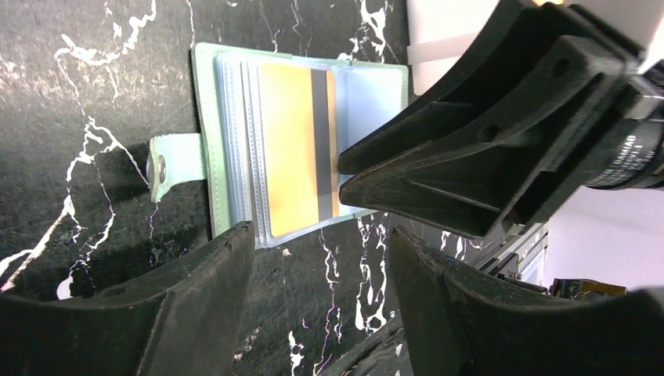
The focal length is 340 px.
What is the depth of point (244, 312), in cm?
18.6
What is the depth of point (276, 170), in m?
0.175
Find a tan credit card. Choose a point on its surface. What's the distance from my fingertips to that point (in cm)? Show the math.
Where the fingertips would meet: pixel (320, 231), depth ≈ 14.9 cm
Tan credit card: pixel (296, 89), depth ≈ 17.6 cm
Forward = object depth − fingertip depth = 17.6 − 14.9 = 2.7 cm
Right of the fingertips ≈ -1.3 cm
Down from the fingertips ≈ -7.0 cm
Straight-line distance = √(forward² + right² + down²) = √(2.7² + (-1.3)² + (-7.0)²) = 7.6 cm
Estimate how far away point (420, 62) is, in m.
0.263
